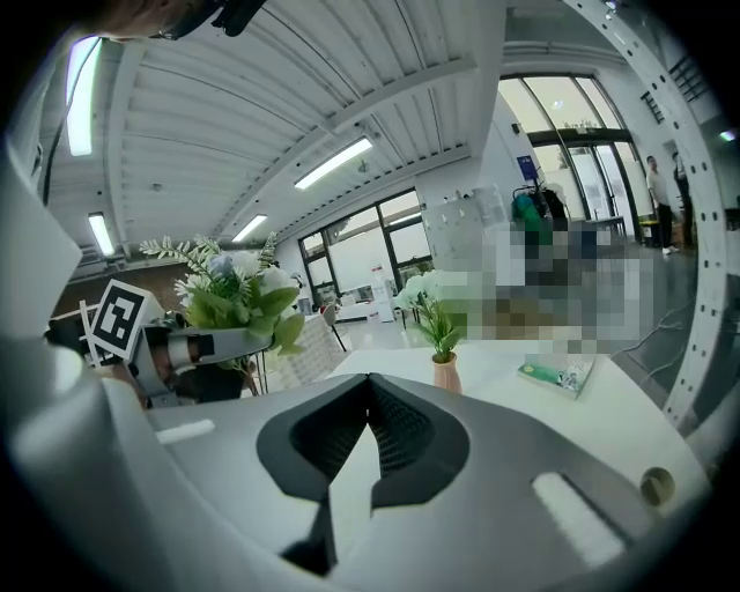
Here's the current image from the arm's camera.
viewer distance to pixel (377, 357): 61.0 cm
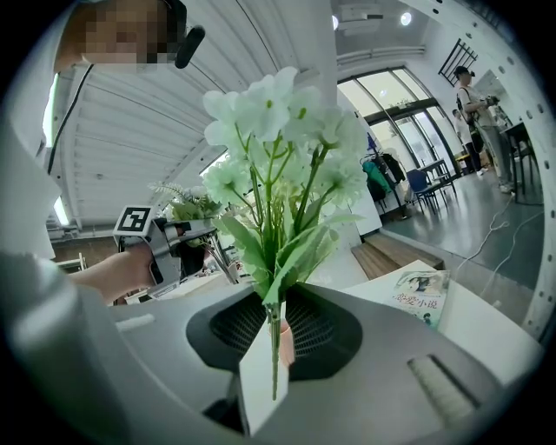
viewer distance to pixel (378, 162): 233.8 cm
